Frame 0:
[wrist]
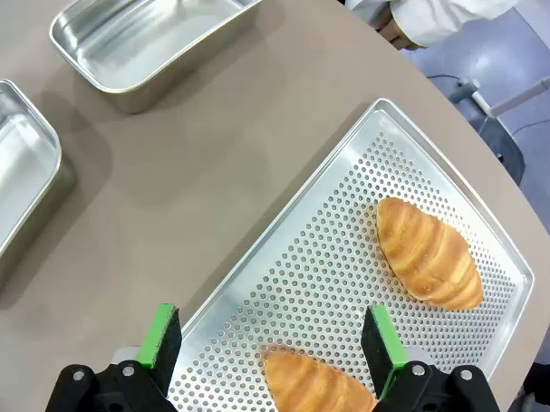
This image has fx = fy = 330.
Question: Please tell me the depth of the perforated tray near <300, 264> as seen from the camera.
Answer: In this image, the depth of the perforated tray near <300, 264> is roughly 26.9 cm.

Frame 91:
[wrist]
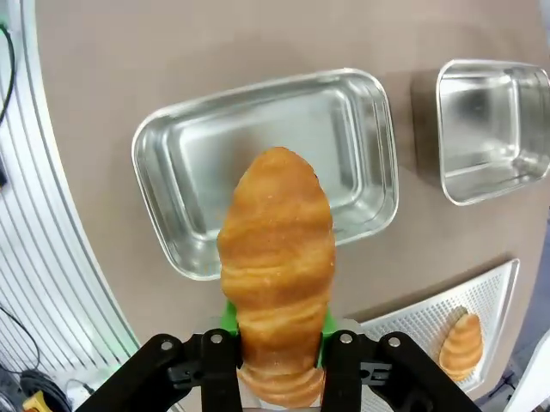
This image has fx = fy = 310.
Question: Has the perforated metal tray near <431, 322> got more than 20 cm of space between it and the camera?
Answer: Yep

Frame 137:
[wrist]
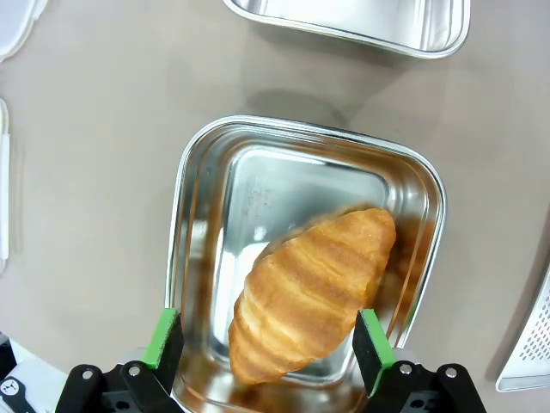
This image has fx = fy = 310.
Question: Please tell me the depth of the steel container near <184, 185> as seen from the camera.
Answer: The steel container near <184, 185> lies at roughly 14.7 cm from the camera.

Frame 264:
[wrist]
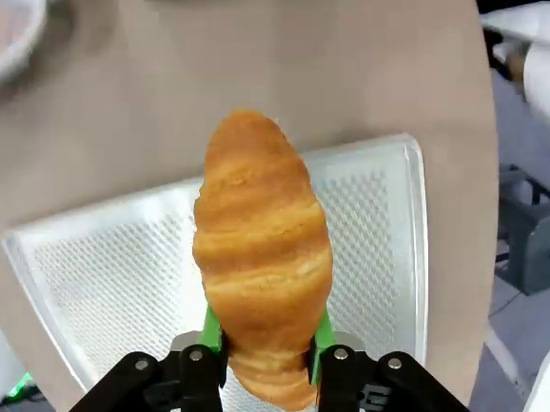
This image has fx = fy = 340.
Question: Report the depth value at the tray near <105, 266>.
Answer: Judging by eye, the tray near <105, 266> is 29.8 cm from the camera.

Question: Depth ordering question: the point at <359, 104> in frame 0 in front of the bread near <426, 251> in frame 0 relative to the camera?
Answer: Nope

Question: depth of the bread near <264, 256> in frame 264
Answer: The range from the camera to the bread near <264, 256> in frame 264 is 10.9 cm.

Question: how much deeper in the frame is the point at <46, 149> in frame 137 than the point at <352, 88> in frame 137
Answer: The depth offset of the point at <46, 149> in frame 137 relative to the point at <352, 88> in frame 137 is 3.7 cm.

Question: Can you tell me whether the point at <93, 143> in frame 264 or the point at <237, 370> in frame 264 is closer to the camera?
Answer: Measured from the camera, the closer of the point at <93, 143> in frame 264 and the point at <237, 370> in frame 264 is the point at <237, 370> in frame 264.

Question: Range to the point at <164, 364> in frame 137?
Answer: Judging by eye, the point at <164, 364> in frame 137 is 10.0 cm from the camera.

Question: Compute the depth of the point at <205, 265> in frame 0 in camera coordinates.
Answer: The range from the camera to the point at <205, 265> in frame 0 is 25.4 cm.

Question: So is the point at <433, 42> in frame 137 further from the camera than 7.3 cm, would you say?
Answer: Yep

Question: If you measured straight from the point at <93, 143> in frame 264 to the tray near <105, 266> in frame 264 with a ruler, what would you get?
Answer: The segment joining the point at <93, 143> in frame 264 and the tray near <105, 266> in frame 264 has a length of 11.7 cm.

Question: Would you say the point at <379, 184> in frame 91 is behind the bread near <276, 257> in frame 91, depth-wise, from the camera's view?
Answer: Yep

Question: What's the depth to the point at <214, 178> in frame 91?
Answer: Looking through the camera, the point at <214, 178> in frame 91 is about 26.0 cm away.

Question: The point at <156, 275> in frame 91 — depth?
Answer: The distance between the camera and the point at <156, 275> in frame 91 comes out to 28.8 cm.

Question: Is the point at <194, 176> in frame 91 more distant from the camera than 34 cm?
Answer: Nope

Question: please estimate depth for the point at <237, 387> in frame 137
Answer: Along the camera's viewing axis, the point at <237, 387> in frame 137 is 19.7 cm out.

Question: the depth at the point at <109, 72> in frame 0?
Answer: The camera is separated from the point at <109, 72> in frame 0 by 26.3 cm.

